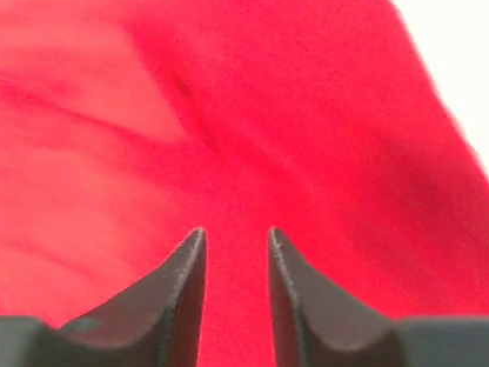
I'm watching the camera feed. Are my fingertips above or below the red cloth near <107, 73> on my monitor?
Below.

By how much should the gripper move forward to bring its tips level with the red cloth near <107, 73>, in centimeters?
14.6 centimeters.

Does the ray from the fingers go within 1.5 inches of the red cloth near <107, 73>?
No.

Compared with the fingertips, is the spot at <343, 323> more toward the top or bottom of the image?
Bottom.

